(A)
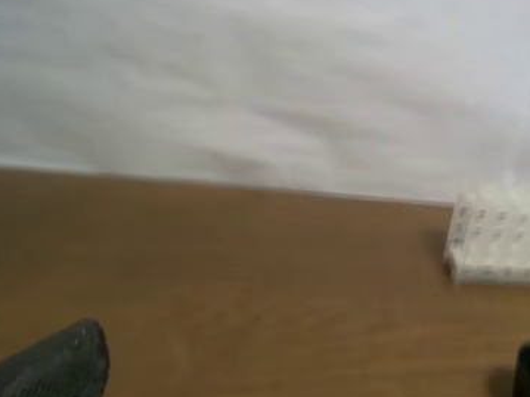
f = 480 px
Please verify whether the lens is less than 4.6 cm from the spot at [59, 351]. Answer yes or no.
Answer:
No.
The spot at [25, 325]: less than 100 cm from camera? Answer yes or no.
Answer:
Yes.
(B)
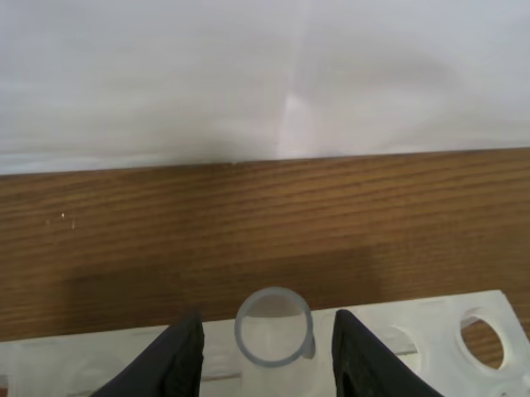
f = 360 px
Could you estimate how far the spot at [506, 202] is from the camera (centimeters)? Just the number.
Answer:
26.9
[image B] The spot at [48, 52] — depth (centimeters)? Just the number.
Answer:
18.9
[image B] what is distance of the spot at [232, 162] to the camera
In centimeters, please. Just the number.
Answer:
27.5
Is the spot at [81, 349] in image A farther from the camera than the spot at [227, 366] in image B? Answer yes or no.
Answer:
No.
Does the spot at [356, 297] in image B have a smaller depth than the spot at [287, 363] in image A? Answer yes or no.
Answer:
Yes.
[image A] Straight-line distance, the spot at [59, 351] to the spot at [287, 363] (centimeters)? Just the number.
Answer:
30.9
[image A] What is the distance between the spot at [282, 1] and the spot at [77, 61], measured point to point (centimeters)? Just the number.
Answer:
26.5
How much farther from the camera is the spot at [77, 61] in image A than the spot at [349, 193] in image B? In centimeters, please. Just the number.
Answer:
35.9
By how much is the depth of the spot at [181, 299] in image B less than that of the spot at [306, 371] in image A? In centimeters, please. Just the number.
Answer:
15.8
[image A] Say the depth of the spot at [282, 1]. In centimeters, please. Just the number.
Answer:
55.9
